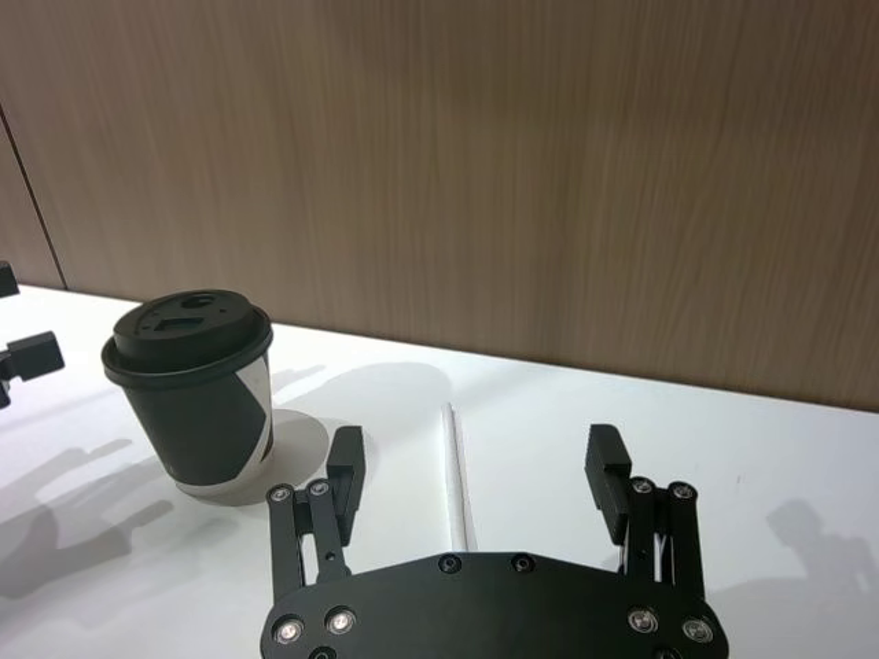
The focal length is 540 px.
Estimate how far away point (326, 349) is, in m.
0.46
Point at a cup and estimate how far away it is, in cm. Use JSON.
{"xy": [187, 356], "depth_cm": 27.1}
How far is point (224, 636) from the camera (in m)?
0.25
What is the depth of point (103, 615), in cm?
26.3
